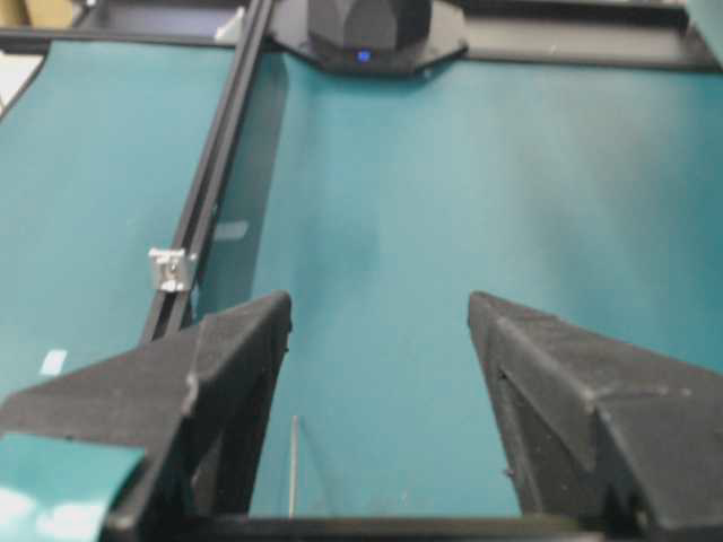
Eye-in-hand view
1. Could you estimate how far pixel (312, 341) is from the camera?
Roughly 441 millimeters
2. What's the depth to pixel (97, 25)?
Roughly 802 millimeters
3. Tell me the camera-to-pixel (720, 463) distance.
Roughly 71 millimeters
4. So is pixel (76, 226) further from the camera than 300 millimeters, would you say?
Yes
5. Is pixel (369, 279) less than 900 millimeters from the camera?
Yes
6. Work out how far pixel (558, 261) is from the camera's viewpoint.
Roughly 506 millimeters
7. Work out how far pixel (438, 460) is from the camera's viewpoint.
Roughly 380 millimeters
